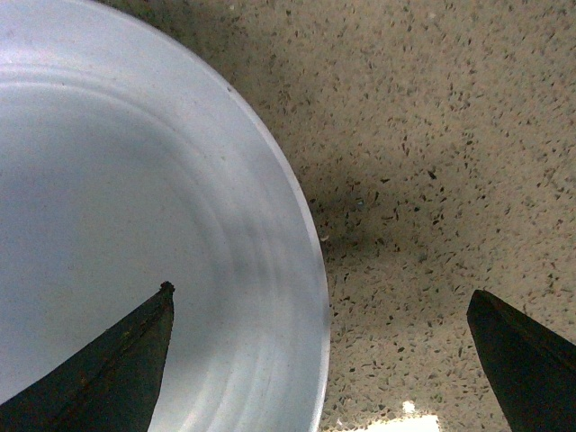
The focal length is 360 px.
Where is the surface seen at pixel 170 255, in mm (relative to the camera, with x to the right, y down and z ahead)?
(-43, 13, 129)

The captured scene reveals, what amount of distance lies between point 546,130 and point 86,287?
0.189 m

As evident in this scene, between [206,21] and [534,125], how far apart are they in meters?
0.140

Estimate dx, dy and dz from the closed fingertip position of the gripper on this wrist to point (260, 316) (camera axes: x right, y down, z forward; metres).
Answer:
(-0.018, 0.012, 0.027)

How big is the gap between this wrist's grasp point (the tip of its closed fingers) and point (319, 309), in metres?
0.011

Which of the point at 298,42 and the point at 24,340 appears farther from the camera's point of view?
the point at 298,42

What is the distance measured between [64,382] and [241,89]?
0.113 meters

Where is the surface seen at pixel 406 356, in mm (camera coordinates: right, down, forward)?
(45, 52, 135)

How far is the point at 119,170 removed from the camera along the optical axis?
0.430 ft

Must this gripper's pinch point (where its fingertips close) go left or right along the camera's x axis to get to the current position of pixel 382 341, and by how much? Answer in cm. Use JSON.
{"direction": "right", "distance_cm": 2.8}

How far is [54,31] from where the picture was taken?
120mm

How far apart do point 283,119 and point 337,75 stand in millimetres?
29

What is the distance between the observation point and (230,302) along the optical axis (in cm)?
13.0

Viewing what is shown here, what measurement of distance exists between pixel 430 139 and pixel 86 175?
5.20 inches

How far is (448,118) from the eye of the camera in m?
0.144

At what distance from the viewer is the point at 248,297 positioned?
0.424 feet

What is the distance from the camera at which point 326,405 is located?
0.428 feet

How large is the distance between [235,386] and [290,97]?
4.35 inches

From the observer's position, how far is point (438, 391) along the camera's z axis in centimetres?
13.4

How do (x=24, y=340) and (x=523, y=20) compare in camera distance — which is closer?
(x=24, y=340)

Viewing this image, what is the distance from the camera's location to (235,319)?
0.129m

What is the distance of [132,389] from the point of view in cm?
7.8

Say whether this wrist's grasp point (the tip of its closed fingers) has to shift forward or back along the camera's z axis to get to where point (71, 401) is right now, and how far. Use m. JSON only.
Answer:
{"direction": "back", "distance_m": 0.040}

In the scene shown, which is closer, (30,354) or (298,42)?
(30,354)

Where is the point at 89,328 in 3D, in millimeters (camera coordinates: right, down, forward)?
(-70, 38, 126)
